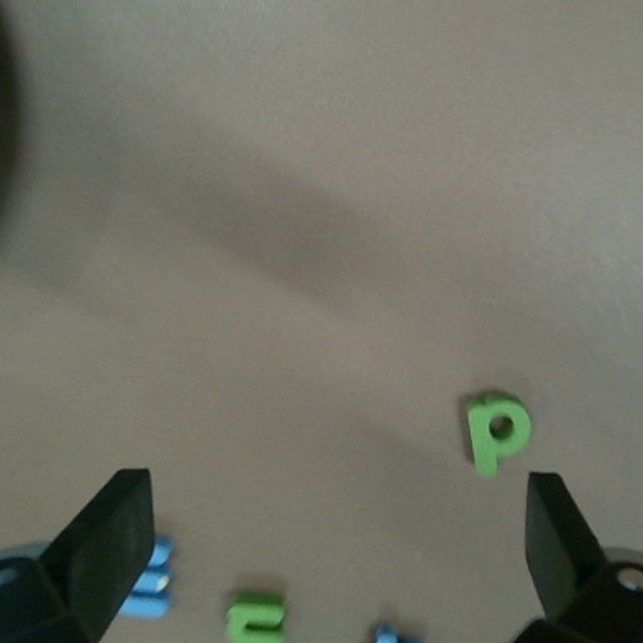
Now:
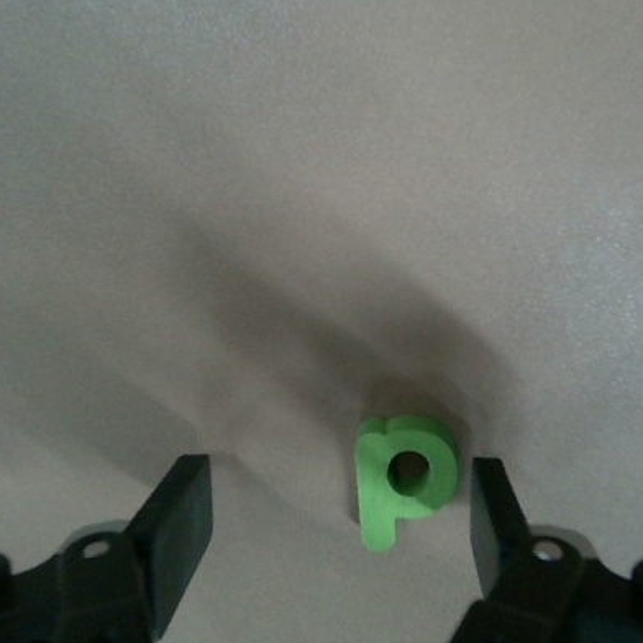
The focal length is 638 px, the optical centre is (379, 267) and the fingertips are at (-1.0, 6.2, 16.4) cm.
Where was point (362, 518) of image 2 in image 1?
[476, 459]
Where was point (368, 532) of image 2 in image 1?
[480, 467]
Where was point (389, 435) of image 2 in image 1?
[487, 406]
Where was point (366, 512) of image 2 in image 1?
[478, 455]
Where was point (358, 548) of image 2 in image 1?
[475, 478]
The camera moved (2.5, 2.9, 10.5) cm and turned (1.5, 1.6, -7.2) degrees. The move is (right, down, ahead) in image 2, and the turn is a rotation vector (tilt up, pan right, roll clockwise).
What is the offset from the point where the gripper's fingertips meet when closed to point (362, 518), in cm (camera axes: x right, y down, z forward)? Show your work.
Match in image 1: (476, 459)
Lens distortion: small
Corrected for the turn = (476, 459) rotated by (-1.5, -1.6, 7.2) degrees = (433, 486)
Disparity in x = 433 - 362 = 71 px
Pixels from centre = 433 - 379 = 54 px
Depth = (focal length * move right - pixels from centre * move ahead) / disparity = (638 * 2.5 - 54 * 10.5) / 71 = (1595 - 567) / 71 = 1028 / 71 = 14.5 cm
Right of the camera = (x - centre x) * depth / focal length = (362 - 379) * 14.5 / 638 = -0.4 cm
Down from the camera = (y - centre y) * depth / focal length = (518 - 267) * 14.5 / 638 = 5.7 cm
Offset = (right, down, depth) - fingertips = (-0.4, 5.7, 14.5) - (-1.0, 6.2, 16.4) = (0.6, -0.5, -1.9) cm
Between the fingers? yes
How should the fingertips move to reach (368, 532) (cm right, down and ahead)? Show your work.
Match in image 1: (480, 467)
Lens distortion: small
Corrected for the turn = (480, 467) rotated by (-1.5, -1.6, 7.2) degrees = (436, 495)
Disparity in x = 436 - 368 = 68 px
Pixels from centre = 436 - 379 = 57 px
Depth = (focal length * move right - pixels from centre * move ahead) / disparity = (638 * 2.5 - 57 * 10.5) / 68 = (1595 - 598.5) / 68 = 996.5 / 68 = 14.7 cm
Right of the camera = (x - centre x) * depth / focal length = (368 - 379) * 14.7 / 638 = -0.3 cm
Down from the camera = (y - centre y) * depth / focal length = (532 - 267) * 14.7 / 638 = 6.1 cm
Offset = (right, down, depth) - fingertips = (-0.3, 6.1, 14.7) - (-1.0, 6.2, 16.4) = (0.7, -0.1, -1.7) cm
Between the fingers? yes
